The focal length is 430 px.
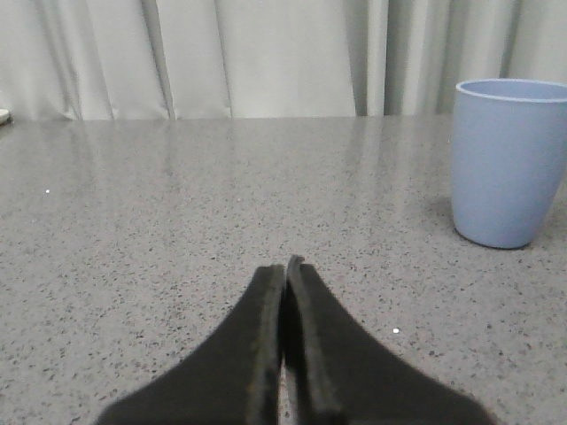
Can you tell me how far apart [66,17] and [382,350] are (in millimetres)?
696

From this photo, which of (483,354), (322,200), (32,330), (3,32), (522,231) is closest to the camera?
(483,354)

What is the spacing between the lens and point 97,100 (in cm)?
67.1

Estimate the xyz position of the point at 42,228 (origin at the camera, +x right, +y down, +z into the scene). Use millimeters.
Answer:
(-191, 29, 347)

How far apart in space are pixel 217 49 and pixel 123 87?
6.06 inches

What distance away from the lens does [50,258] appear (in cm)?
30.6

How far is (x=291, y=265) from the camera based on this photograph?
12.2 centimetres

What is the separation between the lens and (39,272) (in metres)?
0.289

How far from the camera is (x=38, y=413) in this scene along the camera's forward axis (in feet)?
0.617

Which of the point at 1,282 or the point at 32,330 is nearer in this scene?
the point at 32,330

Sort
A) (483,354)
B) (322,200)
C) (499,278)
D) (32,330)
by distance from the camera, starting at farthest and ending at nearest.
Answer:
1. (322,200)
2. (499,278)
3. (32,330)
4. (483,354)

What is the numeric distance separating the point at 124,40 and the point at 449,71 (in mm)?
500

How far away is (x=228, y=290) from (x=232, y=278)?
13mm

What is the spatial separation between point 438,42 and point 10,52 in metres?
0.639

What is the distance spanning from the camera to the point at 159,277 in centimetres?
28.0

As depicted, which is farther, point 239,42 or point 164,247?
point 239,42

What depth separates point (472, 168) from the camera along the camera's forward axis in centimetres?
29.2

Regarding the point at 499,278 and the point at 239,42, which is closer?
the point at 499,278

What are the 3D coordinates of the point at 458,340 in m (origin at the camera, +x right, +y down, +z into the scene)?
(0.089, 0.076, 0.225)

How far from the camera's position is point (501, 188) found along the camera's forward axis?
284 millimetres

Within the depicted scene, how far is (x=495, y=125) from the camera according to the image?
10.56 inches

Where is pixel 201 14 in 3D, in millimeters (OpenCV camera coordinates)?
(-116, -250, 612)

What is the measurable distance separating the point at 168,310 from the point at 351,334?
192 millimetres
